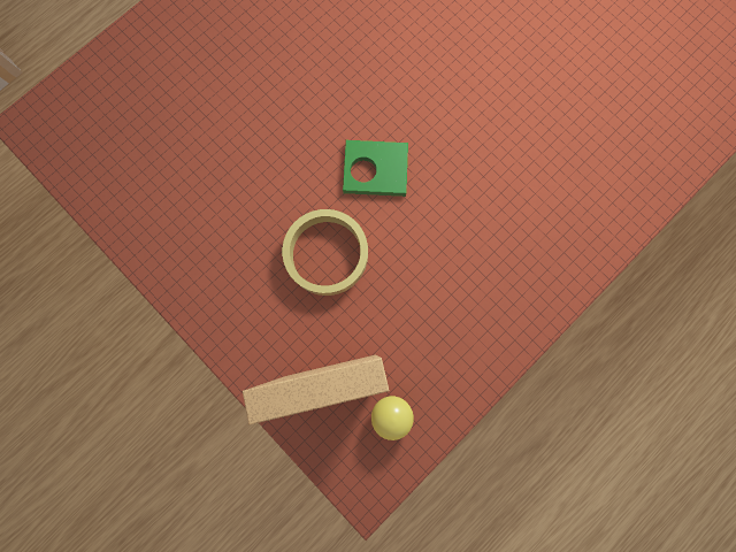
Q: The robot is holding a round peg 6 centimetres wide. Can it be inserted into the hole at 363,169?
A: No
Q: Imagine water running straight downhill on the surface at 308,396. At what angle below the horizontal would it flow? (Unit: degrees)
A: 0 deg
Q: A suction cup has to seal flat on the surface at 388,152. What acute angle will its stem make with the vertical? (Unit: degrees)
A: 0 deg
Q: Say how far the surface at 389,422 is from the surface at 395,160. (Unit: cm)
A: 28 centimetres
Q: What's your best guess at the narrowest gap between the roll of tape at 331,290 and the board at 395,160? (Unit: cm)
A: 3 centimetres
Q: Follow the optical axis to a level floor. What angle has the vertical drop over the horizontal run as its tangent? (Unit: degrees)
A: 81 deg
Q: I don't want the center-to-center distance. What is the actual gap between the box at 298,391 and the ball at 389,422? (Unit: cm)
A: 2 centimetres
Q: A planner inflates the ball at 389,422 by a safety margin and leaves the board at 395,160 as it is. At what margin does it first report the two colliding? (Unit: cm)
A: 22 centimetres
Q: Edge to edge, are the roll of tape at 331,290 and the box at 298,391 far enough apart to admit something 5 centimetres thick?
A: Yes
